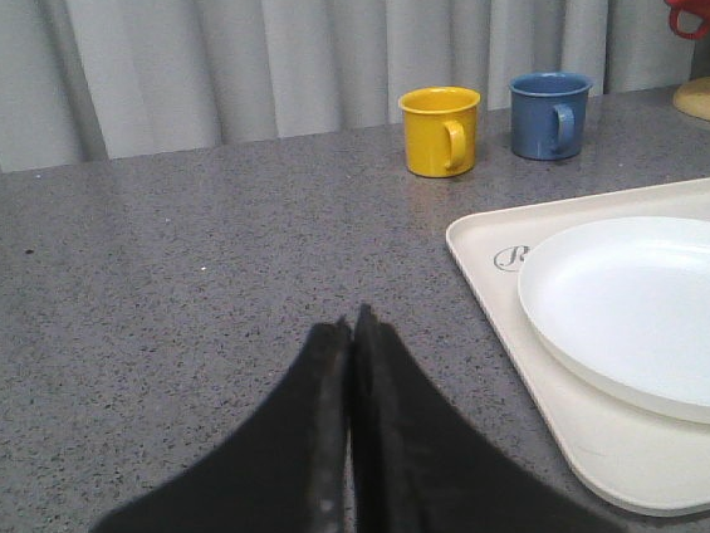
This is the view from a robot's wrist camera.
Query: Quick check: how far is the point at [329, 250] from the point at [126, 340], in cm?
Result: approx 16.4 cm
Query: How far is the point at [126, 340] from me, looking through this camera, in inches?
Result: Roughly 16.3 in from the viewpoint.
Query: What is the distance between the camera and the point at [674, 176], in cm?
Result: 54.9 cm, roughly.
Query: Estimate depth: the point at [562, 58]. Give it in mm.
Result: Depth: 747 mm.
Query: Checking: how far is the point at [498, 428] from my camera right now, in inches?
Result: I'd say 12.6 in.
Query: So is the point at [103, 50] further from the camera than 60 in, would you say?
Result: No
